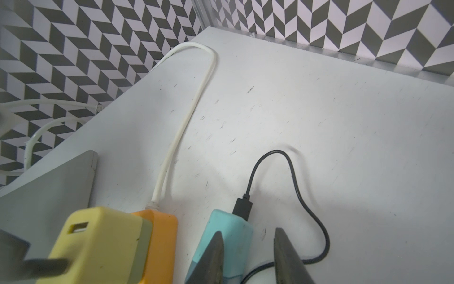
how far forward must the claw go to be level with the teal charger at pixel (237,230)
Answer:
0.9 centimeters
